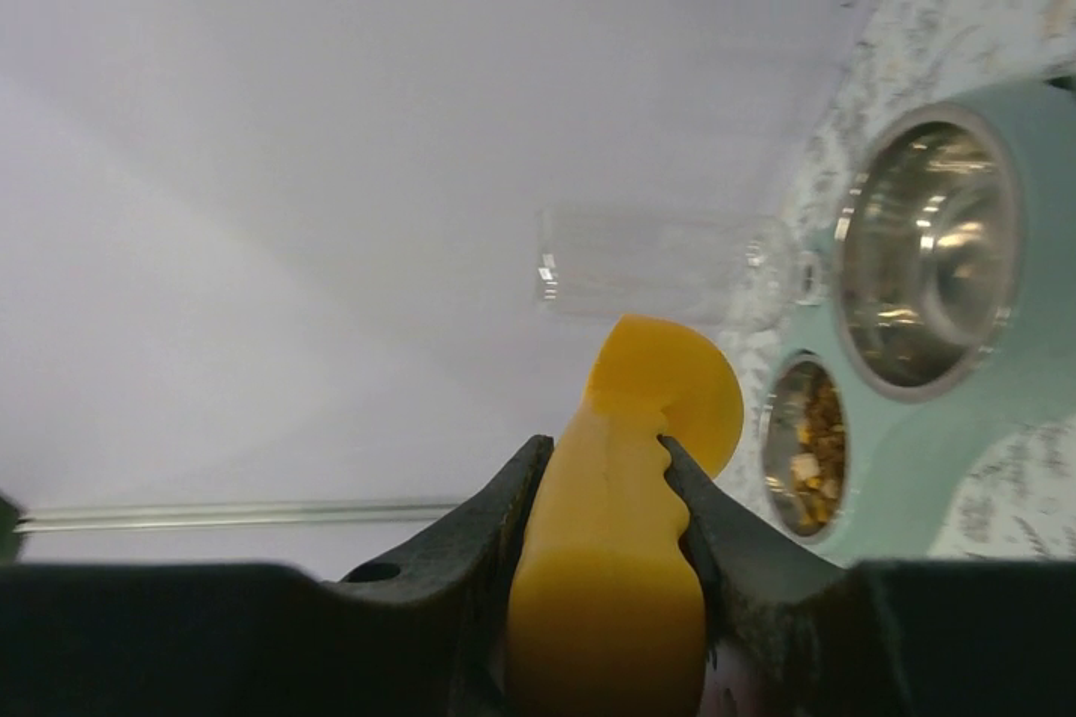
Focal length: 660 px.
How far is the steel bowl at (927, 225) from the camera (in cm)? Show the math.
Physical size ≈ 12.9 cm
Edge pixels: (918, 400), (935, 106)
Apparent size = √((935 - 918)² + (400 - 106)²) = 294 px
Depth = focal length × physical size / apparent size = 660 × 12.9 / 294 = 29.0 cm
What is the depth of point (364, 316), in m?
0.673
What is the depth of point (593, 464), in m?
0.113
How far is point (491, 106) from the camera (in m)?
0.488
